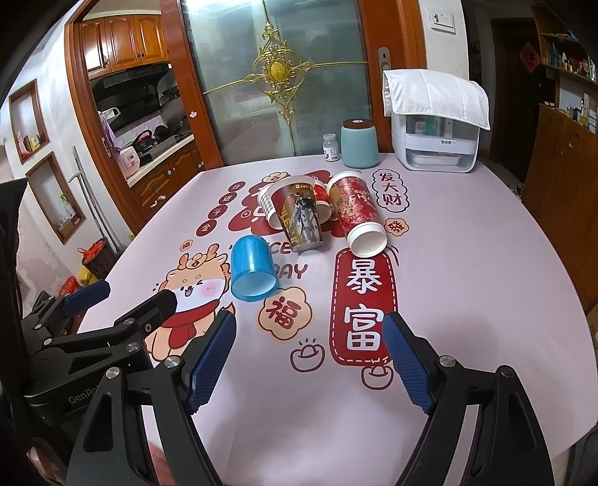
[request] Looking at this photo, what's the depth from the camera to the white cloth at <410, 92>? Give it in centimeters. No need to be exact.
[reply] 42 cm
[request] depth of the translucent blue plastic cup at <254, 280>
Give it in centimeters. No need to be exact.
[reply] 34 cm
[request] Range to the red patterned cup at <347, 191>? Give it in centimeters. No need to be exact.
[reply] 40 cm
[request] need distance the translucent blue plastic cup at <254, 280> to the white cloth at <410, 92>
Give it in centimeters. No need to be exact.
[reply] 56 cm
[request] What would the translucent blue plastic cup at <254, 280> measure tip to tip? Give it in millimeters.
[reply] 109 mm
